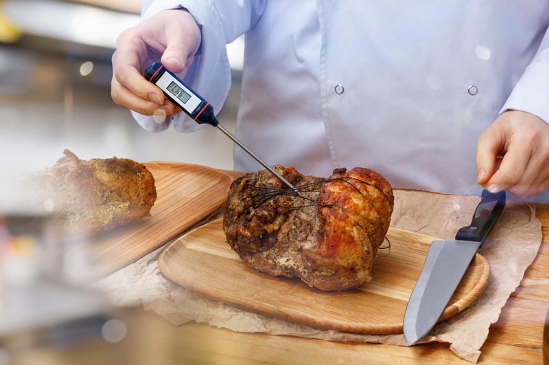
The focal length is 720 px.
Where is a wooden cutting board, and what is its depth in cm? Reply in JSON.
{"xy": [307, 302], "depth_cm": 73.8}
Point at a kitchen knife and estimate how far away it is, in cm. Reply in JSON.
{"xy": [448, 268], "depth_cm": 74.2}
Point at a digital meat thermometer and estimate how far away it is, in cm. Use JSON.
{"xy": [195, 106], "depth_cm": 72.6}
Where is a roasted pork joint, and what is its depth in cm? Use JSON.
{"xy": [310, 225], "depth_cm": 75.5}
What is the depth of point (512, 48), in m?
0.937
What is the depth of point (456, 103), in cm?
92.9
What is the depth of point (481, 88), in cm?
93.0
